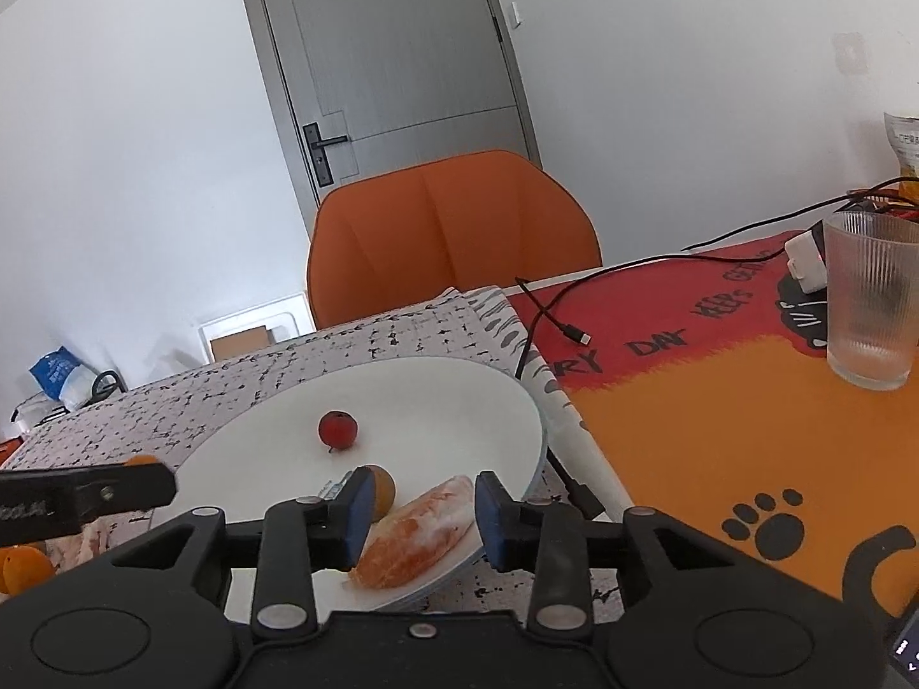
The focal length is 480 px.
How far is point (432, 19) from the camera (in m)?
1.367
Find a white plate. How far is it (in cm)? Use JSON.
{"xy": [435, 418], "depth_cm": 27.7}
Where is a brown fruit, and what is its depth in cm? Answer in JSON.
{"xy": [390, 490], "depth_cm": 22.6}
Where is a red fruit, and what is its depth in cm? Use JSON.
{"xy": [337, 430], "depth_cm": 28.2}
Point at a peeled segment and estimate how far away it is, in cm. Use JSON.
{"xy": [414, 536], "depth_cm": 18.4}
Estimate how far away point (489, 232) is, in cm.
77.7
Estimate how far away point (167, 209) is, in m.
1.543
